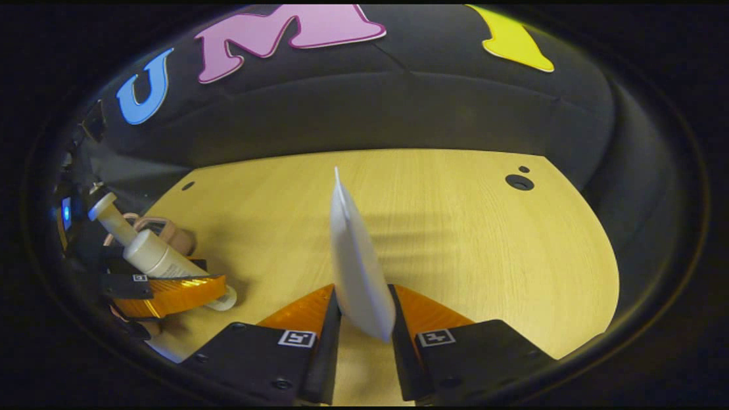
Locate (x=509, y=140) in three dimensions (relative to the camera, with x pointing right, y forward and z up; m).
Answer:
(0.330, 0.329, 0.177)

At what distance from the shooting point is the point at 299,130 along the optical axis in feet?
1.28

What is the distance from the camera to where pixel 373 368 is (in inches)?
4.22

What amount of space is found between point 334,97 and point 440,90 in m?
0.19

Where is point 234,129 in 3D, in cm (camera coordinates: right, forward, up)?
(-31.7, 37.1, 22.2)

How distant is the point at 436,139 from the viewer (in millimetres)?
382

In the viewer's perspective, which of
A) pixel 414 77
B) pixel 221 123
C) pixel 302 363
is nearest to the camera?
pixel 302 363

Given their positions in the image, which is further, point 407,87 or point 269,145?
point 269,145

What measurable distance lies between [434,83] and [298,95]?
249 millimetres

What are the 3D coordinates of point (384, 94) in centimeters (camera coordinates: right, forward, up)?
(3.6, 30.0, 22.6)

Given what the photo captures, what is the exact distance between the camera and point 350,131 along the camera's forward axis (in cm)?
39.0

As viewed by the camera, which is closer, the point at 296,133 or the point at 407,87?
the point at 407,87

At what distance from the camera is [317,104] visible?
1.070 ft

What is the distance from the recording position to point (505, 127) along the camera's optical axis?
0.30 meters

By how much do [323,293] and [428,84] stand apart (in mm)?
370

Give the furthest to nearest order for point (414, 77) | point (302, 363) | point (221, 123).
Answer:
point (221, 123), point (414, 77), point (302, 363)

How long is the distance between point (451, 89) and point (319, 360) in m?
0.41

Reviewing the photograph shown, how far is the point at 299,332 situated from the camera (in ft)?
0.22

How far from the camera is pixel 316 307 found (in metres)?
0.10

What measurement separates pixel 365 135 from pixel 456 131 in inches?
7.55

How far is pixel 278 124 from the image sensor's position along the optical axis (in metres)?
0.37

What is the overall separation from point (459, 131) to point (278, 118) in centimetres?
38.0

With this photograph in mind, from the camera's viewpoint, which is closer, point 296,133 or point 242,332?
point 242,332
